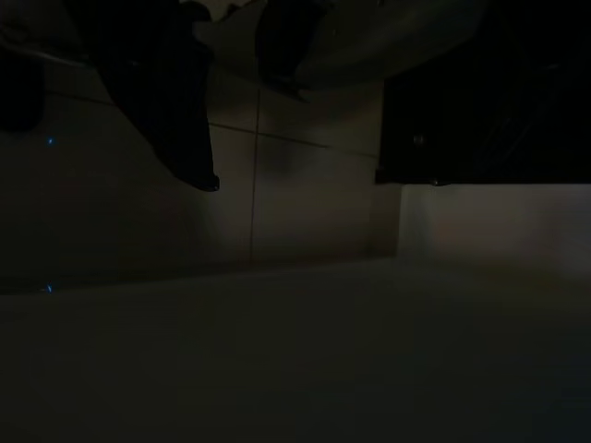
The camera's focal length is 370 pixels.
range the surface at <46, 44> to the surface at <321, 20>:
0.231 m.
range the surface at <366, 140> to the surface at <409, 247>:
0.268 m.
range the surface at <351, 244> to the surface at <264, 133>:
0.324 m.
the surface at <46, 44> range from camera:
0.282 m.
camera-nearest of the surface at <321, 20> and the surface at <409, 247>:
The surface at <321, 20>.
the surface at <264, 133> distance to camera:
0.695 m.
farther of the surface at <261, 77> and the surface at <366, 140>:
The surface at <366, 140>.
